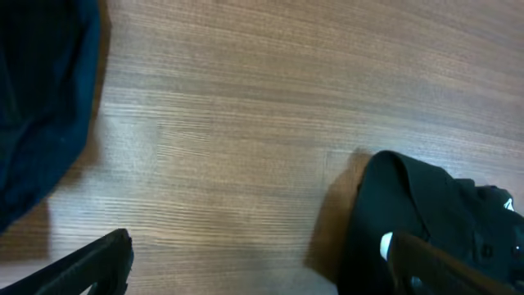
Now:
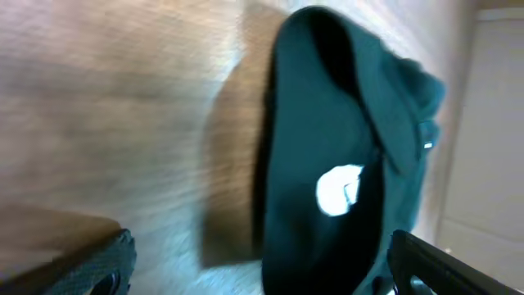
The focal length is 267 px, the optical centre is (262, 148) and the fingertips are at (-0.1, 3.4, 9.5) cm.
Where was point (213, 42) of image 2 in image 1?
[330, 166]
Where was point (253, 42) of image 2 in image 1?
[355, 166]
